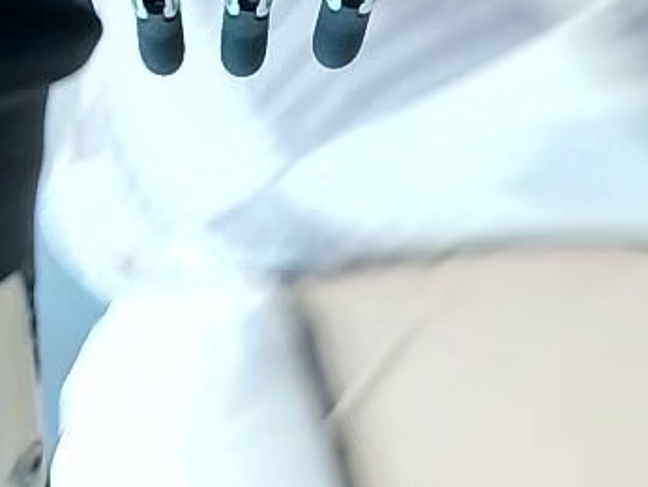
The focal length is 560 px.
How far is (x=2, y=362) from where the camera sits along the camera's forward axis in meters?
0.071

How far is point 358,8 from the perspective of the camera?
0.159 meters

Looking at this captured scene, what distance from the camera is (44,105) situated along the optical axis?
0.205 feet

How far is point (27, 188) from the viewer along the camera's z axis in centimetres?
6.5
